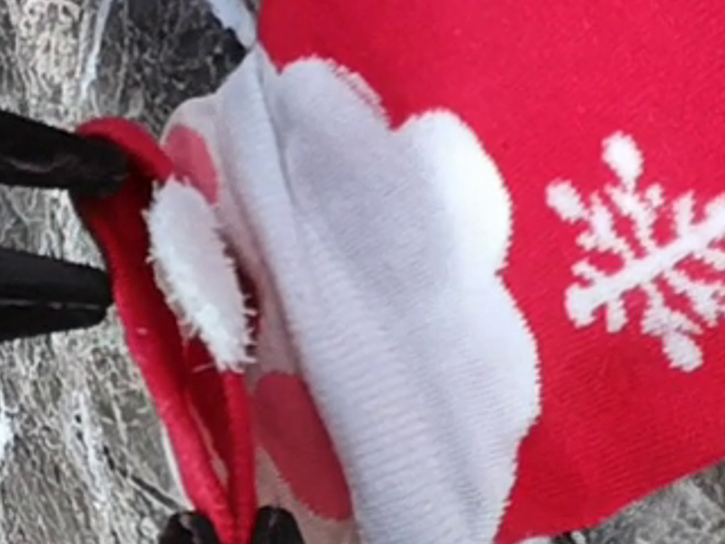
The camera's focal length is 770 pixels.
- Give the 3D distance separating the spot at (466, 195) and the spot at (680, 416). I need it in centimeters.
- I'd say 3.5 cm.
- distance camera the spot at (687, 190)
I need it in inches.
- It's roughly 3.0 in from the lens.
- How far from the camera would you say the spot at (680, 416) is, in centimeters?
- The spot at (680, 416) sits about 8.1 cm away.
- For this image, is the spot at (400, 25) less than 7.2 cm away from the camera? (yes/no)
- No.
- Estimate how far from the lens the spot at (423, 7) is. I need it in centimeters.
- I'd say 9.1 cm.
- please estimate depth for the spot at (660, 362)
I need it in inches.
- 3.2 in.
